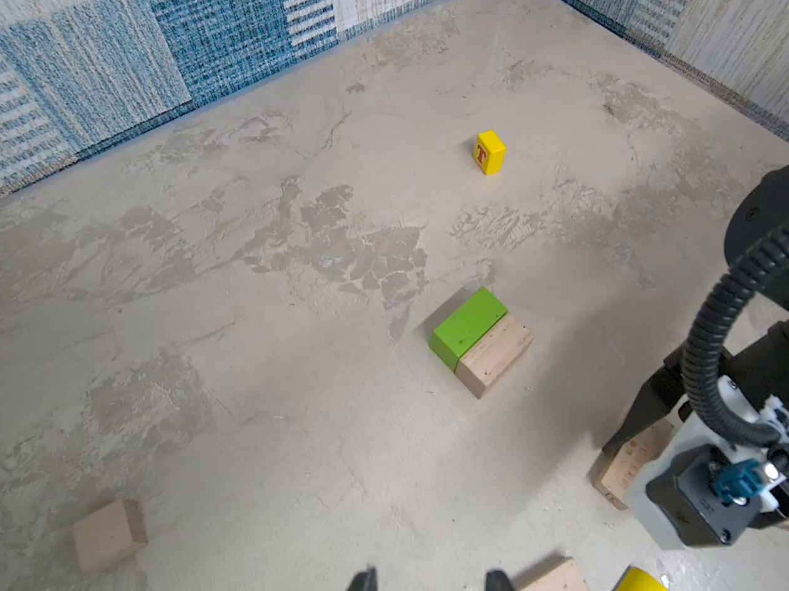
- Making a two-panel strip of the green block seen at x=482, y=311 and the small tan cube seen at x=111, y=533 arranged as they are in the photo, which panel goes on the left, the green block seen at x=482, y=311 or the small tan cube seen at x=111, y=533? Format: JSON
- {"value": "the small tan cube"}
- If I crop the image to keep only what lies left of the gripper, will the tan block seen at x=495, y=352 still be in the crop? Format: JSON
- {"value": "no"}
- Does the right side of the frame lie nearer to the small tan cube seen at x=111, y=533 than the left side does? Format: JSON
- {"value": "no"}
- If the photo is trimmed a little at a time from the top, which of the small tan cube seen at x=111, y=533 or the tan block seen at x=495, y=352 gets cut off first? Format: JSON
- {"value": "the tan block"}
